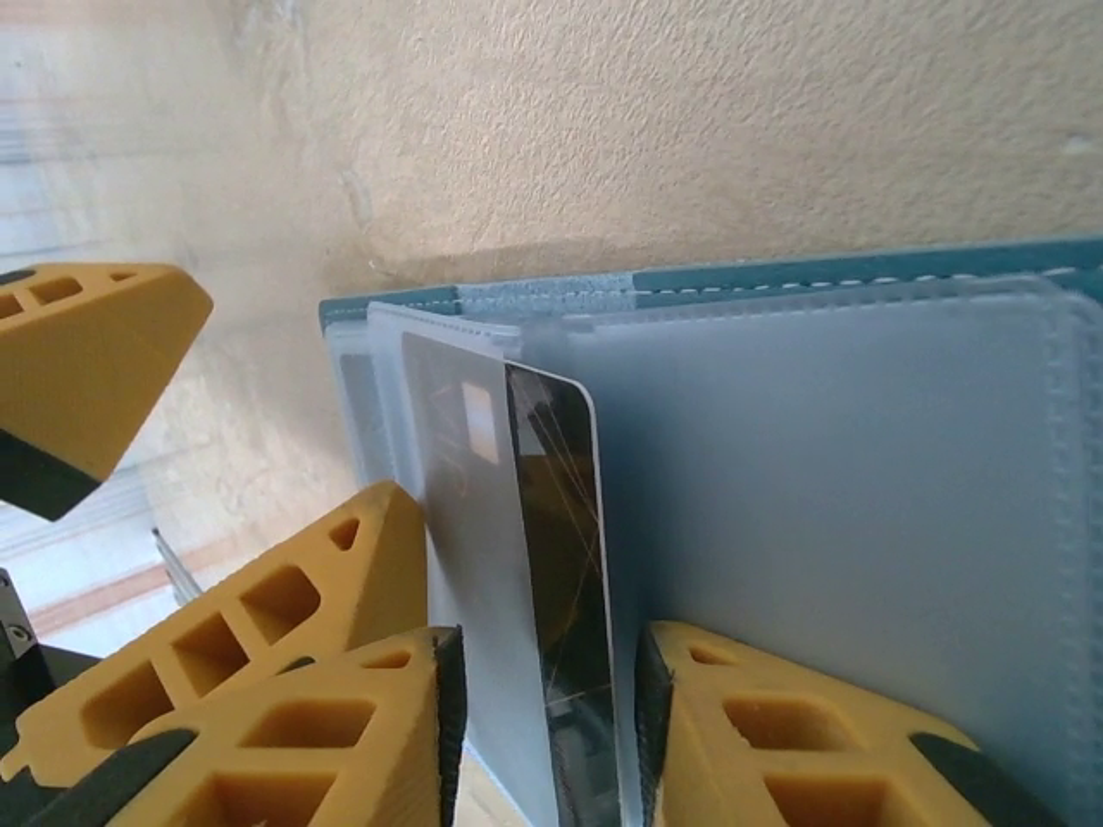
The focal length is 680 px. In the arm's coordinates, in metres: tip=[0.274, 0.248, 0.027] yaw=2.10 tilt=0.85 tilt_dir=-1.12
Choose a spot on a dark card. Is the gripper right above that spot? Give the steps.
Dark card: at (562, 517)
Spot straight below the gripper: (569, 642)
Offset right in the image ≈ -0.002 m
Offset up in the image ≈ 0.020 m
Image right, in the arm's axes = (cos(yaw), sin(yaw)) = (cos(2.10), sin(2.10)) = (-0.505, 0.863)
Image up, in the arm's axes = (-sin(yaw), cos(yaw)) = (-0.863, -0.505)
Move = offset right × image right + offset up × image up = -0.002 × (-0.505, 0.863) + 0.020 × (-0.863, -0.505) = (-0.016, -0.012) m
Target = tip + move = (0.274, 0.248) + (-0.016, -0.012) = (0.258, 0.236) m
Length of the move = √((-0.016)² + (-0.012)²) = 0.02000 m
Lined up (within 0.02 m)? 0.02000 ≥ 0.02, so no
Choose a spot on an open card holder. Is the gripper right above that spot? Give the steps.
Open card holder: at (828, 517)
Spot straight below the gripper: (569, 642)
Offset right in the image ≈ 0.029 m
Offset up in the image ≈ 0.032 m
Image right, in the arm's axes = (cos(yaw), sin(yaw)) = (cos(2.10), sin(2.10)) = (-0.505, 0.863)
Image up, in the arm's axes = (-sin(yaw), cos(yaw)) = (-0.863, -0.505)
Move = offset right × image right + offset up × image up = 0.029 × (-0.505, 0.863) + 0.032 × (-0.863, -0.505) = (-0.042, 0.009) m
Target = tip + move = (0.274, 0.248) + (-0.042, 0.009) = (0.232, 0.257) m
Length of the move = √((-0.042)² + 0.009²) = 0.043 m
Lined up (within 0.02 m)? 0.043 ≥ 0.02, so no
